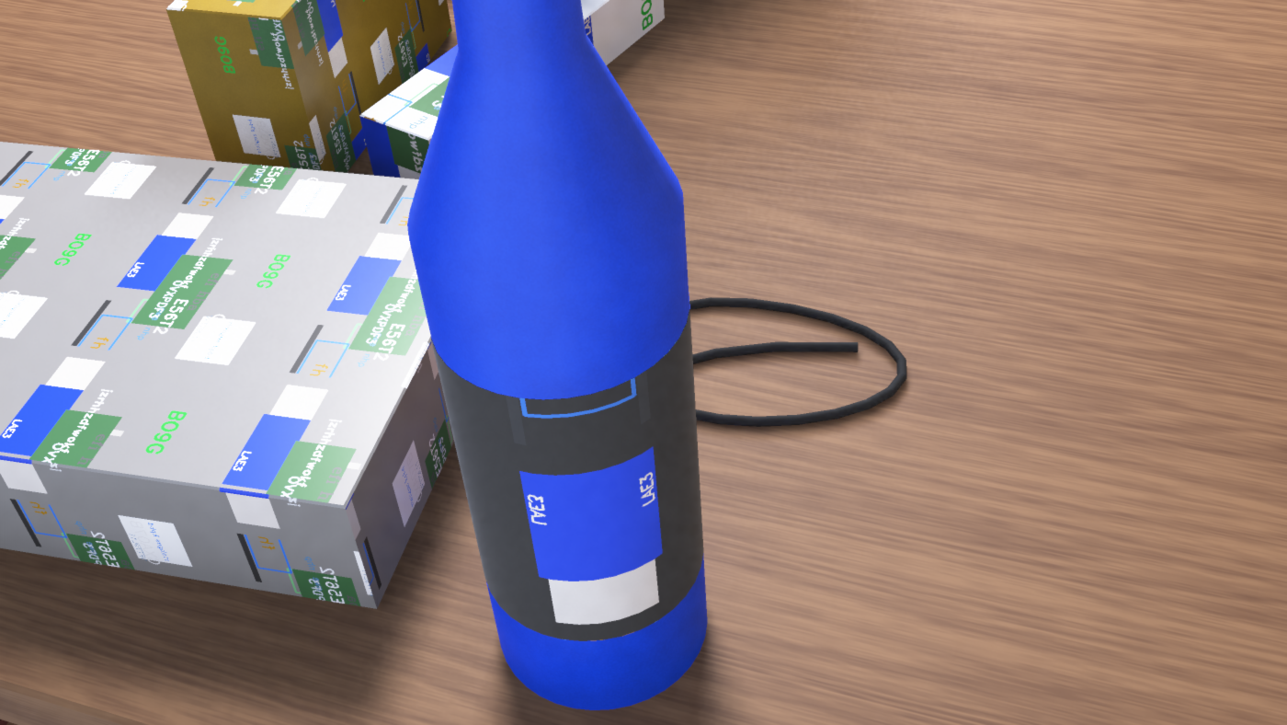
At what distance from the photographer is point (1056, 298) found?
2.047 ft

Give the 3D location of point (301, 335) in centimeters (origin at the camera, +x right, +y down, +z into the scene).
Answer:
(-13.4, -1.1, 55.0)

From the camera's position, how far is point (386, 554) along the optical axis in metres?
0.524

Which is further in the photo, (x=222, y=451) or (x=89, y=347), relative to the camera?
(x=89, y=347)

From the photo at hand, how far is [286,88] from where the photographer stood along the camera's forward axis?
2.213ft

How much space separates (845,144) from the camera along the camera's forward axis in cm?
72.1

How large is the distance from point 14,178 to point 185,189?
85mm

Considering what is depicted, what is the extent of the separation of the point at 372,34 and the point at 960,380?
35.9 centimetres

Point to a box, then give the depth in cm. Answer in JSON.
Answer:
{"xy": [300, 72], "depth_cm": 67.0}

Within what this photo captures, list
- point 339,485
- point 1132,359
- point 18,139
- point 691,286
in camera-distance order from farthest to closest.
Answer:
point 18,139 > point 691,286 > point 1132,359 > point 339,485

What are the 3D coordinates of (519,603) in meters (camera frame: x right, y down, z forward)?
(-0.040, 0.078, 0.454)

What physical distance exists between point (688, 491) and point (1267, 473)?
0.249 m

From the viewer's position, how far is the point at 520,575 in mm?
442

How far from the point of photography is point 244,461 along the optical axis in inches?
19.75

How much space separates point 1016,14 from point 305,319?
1.523ft

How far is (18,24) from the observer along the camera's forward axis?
0.875 meters

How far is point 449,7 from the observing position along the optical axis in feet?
2.803

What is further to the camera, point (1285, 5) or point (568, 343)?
point (1285, 5)
